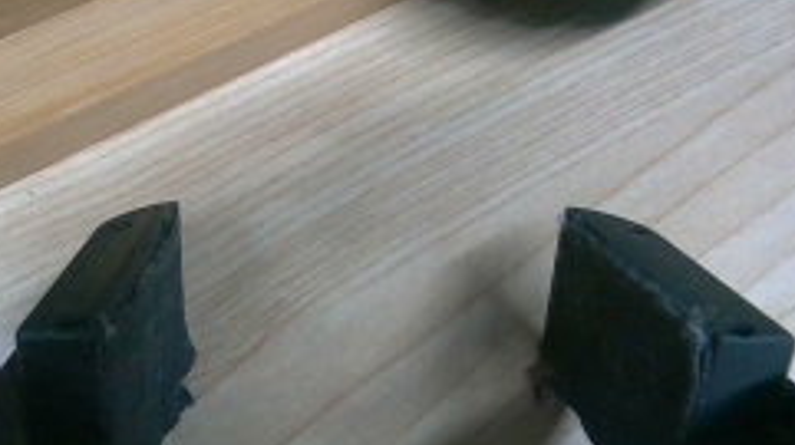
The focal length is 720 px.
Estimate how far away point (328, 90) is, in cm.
12.8
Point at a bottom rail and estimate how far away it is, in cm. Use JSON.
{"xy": [14, 93], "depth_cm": 11.4}
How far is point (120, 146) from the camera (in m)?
0.12
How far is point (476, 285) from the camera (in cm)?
11.2
